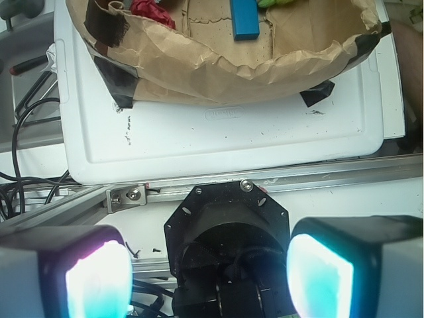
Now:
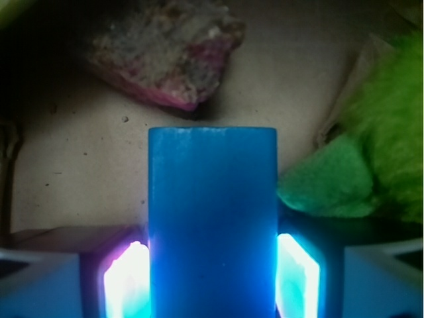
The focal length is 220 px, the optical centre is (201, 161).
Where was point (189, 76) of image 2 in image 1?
out of view
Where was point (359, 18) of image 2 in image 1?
out of view
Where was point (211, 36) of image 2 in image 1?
out of view
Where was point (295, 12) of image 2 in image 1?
out of view
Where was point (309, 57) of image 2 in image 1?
out of view
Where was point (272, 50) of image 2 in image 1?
out of view
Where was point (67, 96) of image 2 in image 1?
out of view
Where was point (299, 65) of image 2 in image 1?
out of view
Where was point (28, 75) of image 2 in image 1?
out of view
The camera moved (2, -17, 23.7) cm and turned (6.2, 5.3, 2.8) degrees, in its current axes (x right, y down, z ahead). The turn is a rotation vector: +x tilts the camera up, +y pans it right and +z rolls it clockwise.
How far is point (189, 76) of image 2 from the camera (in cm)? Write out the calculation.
Same point in image 1: out of view, so can't triangulate
Depth by eye ≈ 3.8 cm
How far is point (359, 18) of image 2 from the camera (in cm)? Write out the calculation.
Same point in image 1: out of view, so can't triangulate
Depth by eye ≈ 6.4 cm
